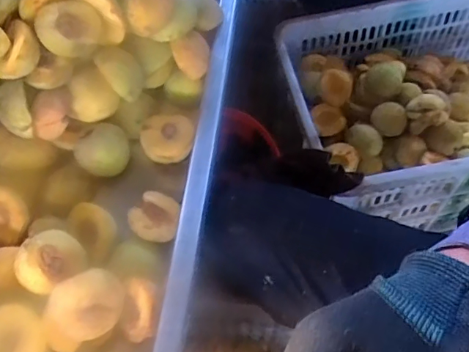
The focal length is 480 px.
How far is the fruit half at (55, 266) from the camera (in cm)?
43.5
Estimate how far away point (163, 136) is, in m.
0.515
